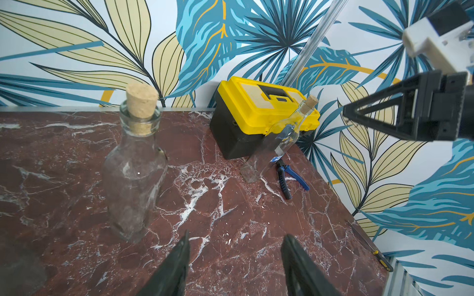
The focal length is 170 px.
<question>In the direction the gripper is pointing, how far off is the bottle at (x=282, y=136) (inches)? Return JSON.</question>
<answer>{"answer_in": 11.5}</answer>
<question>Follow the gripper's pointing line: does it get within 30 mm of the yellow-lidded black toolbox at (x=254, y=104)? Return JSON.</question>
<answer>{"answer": false}</answer>
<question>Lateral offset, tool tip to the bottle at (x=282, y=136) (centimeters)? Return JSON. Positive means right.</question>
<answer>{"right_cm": 10.7}</answer>
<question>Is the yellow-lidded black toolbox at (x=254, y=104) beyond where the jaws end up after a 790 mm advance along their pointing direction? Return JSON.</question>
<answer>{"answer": false}</answer>
